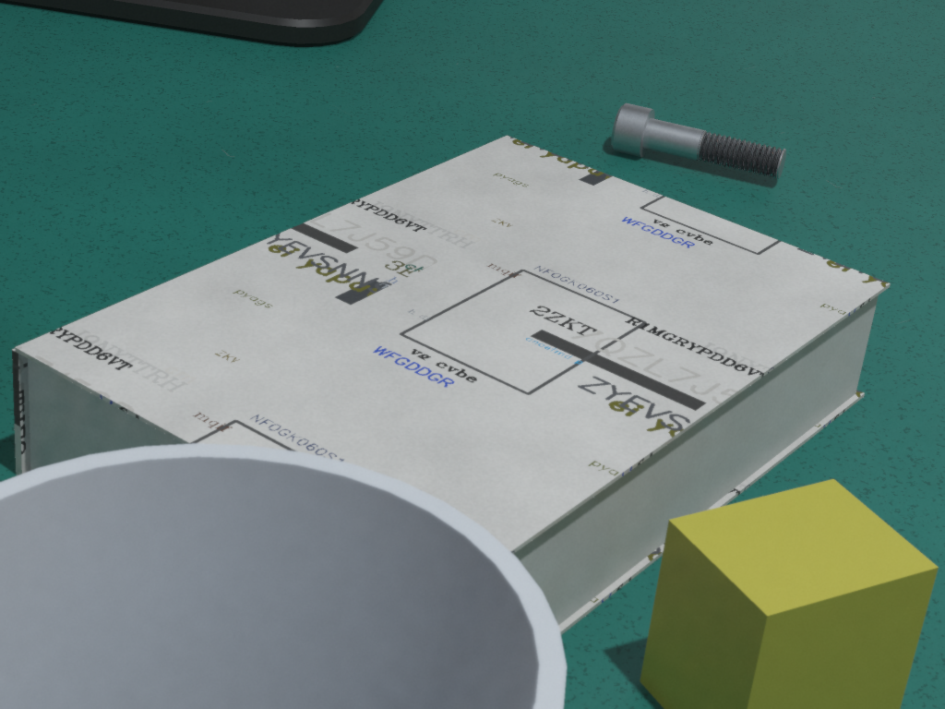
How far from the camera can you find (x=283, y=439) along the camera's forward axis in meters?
0.360

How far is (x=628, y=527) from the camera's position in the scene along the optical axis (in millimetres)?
378

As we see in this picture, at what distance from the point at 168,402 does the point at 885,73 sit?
1.272 ft

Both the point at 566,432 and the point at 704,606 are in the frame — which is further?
the point at 566,432

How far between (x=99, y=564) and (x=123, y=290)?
0.252 meters

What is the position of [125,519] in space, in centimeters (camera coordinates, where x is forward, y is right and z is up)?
(22.9, -4.3, -2.1)

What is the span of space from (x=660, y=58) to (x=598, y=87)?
42 millimetres

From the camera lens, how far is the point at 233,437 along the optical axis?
1.178 feet

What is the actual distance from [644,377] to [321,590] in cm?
17.2

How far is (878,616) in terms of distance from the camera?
13.03 inches

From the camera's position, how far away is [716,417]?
0.394 meters

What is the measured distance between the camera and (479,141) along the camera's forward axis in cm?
58.1

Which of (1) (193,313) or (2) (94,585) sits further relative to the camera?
(1) (193,313)

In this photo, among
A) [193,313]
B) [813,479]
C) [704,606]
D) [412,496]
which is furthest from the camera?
[813,479]

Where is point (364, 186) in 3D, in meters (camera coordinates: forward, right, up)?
(0.543, -0.032, 0.050)

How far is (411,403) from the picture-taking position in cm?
37.6

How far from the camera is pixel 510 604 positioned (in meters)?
0.212
